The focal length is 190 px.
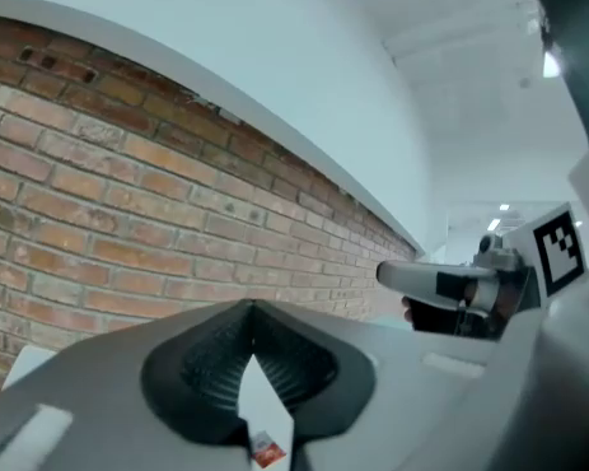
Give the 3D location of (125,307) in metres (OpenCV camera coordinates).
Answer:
(-0.366, 0.178, 0.319)

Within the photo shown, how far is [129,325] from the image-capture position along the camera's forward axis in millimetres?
327

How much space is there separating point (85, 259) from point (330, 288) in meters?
0.89

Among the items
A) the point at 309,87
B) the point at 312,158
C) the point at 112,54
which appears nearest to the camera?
the point at 112,54

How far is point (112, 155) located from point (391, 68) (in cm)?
184.8

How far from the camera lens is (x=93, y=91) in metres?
0.19

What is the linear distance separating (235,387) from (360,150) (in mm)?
799

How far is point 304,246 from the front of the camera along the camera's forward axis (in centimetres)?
73.3

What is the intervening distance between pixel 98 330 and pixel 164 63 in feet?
1.99

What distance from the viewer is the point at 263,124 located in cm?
43.9

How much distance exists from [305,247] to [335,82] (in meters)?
0.62

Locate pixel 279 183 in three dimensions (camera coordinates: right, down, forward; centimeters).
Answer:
(-4.7, -16.7, 60.4)

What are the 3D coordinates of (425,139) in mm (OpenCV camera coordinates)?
(1702, -1131, 2082)

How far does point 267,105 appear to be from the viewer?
370mm

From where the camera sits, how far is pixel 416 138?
1618 millimetres

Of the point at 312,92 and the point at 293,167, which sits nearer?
the point at 312,92

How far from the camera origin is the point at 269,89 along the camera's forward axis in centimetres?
36.7

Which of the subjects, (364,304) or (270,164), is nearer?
(270,164)

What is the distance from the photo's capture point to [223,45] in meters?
0.27

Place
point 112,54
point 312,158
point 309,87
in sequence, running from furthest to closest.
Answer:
point 312,158 > point 309,87 > point 112,54

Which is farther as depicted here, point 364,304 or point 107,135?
point 364,304

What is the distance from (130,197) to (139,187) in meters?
0.03

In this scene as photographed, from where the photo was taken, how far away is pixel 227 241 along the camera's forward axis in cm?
49.4
